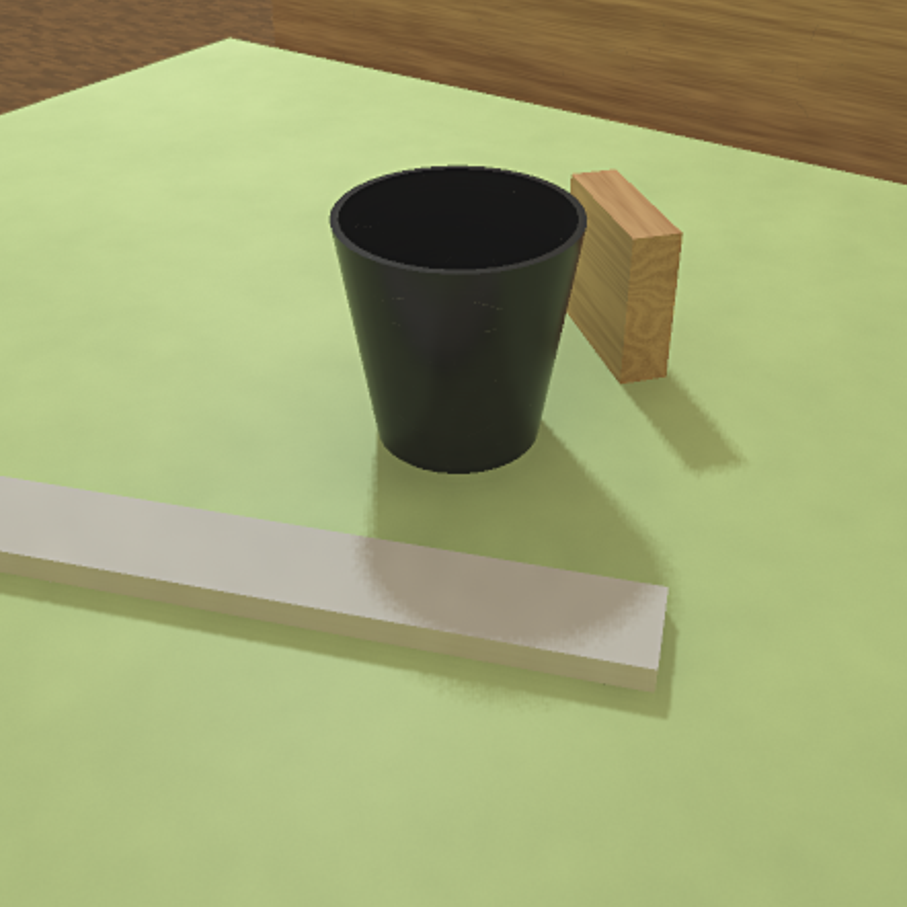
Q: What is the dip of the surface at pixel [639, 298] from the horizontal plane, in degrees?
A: 90 degrees.
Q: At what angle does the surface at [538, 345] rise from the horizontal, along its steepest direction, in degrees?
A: 81 degrees.
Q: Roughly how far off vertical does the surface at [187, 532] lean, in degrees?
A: 90 degrees.
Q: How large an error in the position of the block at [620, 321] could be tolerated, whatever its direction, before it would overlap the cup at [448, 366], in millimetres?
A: 31 mm.
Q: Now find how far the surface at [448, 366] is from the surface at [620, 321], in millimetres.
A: 103 mm.
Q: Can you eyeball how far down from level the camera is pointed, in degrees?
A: 37 degrees.
